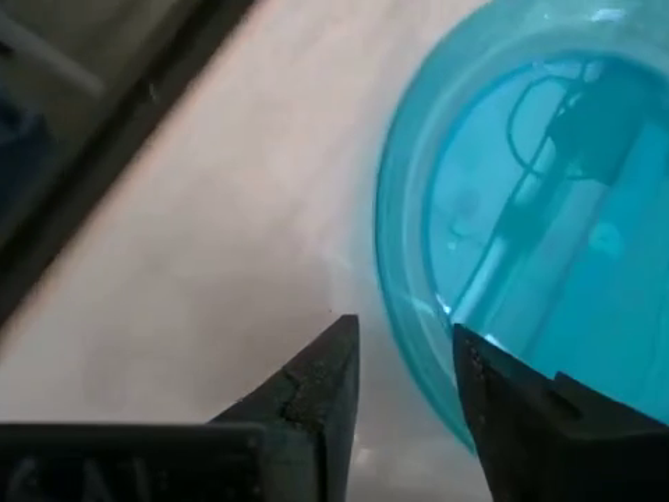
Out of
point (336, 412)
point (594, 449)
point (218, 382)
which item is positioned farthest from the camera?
point (218, 382)

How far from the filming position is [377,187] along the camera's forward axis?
0.133 m

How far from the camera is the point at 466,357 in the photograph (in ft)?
0.299

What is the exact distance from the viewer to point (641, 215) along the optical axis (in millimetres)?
142

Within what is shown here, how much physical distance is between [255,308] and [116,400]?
43mm

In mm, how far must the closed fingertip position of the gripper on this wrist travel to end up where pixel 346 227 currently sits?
36

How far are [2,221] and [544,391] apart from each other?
0.132 metres

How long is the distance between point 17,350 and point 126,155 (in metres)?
0.058

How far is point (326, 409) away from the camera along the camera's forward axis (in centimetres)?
6.4

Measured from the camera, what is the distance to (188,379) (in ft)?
0.406

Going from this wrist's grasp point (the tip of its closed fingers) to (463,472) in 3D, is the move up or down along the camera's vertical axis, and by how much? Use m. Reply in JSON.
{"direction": "down", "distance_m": 0.045}

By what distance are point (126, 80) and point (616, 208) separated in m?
0.154

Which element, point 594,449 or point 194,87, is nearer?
point 594,449

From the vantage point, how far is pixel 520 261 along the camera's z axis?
13.5 centimetres

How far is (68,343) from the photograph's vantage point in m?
0.121

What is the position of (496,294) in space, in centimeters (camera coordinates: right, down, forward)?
(4.8, 1.3, 13.2)

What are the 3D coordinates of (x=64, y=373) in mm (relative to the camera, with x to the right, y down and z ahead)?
(-70, 32, 120)

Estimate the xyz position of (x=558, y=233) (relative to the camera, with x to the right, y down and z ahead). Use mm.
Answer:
(70, -5, 138)

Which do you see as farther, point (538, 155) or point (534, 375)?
point (538, 155)

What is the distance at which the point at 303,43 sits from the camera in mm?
138

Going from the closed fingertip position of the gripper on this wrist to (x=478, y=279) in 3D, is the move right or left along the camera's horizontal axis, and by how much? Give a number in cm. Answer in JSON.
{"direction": "right", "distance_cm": 2.7}

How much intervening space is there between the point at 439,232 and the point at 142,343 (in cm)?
8.8

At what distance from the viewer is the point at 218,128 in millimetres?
131

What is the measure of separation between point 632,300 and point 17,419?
0.583 feet

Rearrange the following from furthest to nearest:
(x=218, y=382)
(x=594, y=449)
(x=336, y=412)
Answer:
(x=218, y=382), (x=336, y=412), (x=594, y=449)

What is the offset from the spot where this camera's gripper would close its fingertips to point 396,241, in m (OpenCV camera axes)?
(0.003, -0.022, 0.022)
